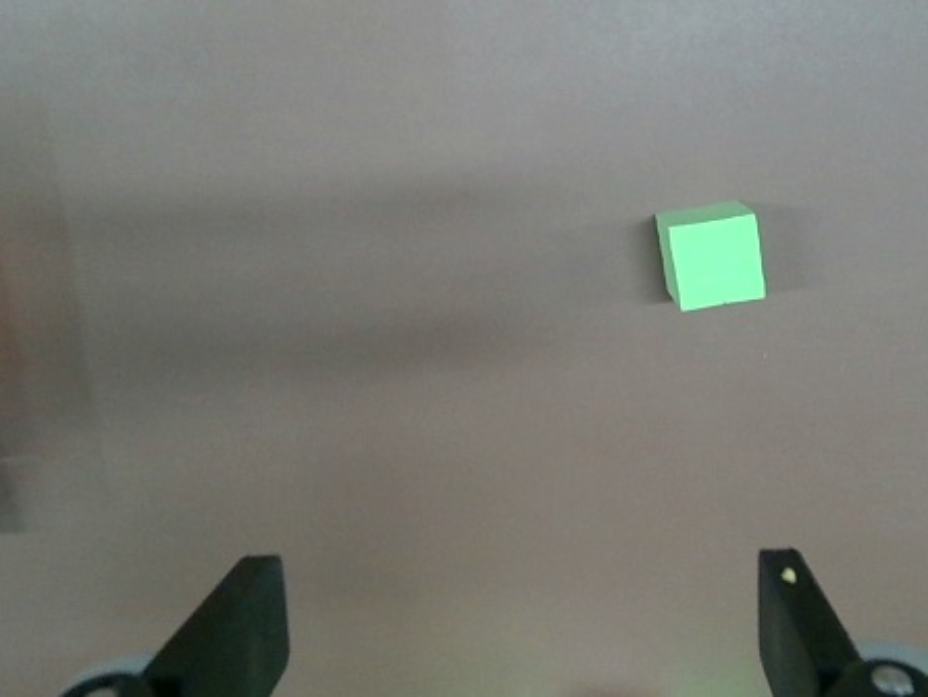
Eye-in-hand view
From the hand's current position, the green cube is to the right.
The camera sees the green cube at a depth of 53.9 cm.
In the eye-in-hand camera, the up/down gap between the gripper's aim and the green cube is 3.3 cm up.
